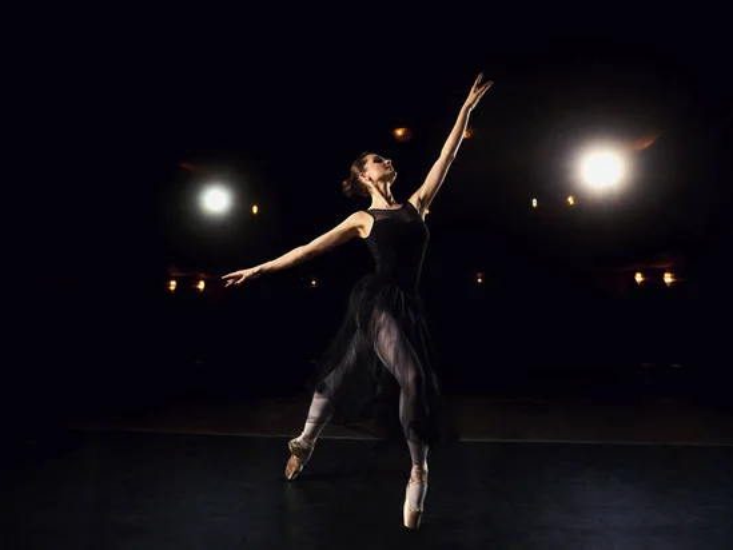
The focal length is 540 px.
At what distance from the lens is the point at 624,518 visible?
2.63 meters

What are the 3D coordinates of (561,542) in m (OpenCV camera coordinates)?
(0.84, 1.15, 2.34)

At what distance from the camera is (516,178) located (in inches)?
637

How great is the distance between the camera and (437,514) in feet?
8.95

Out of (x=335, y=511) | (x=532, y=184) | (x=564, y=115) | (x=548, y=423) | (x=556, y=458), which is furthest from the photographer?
(x=532, y=184)

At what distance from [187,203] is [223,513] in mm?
14537

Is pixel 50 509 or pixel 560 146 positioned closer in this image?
pixel 50 509

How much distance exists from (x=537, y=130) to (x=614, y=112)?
5.02 feet

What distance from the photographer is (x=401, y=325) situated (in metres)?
2.83

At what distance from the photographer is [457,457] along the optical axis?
397cm

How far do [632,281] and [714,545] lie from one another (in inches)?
600

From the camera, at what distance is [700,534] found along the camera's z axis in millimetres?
2415

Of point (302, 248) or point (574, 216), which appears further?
point (574, 216)

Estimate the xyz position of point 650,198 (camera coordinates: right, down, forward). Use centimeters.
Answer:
(674, -182, 1283)

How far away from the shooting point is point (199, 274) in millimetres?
17388

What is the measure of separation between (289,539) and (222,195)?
9.85m

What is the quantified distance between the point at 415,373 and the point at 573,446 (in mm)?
2220

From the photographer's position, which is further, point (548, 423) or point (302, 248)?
point (548, 423)

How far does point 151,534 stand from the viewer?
248 centimetres

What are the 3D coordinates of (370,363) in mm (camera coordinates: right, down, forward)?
(23, 513, 3148)

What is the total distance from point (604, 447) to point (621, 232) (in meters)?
13.2

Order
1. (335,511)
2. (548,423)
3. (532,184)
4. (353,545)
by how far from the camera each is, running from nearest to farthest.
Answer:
(353,545) → (335,511) → (548,423) → (532,184)

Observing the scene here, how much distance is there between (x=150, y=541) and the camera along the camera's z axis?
2.40m
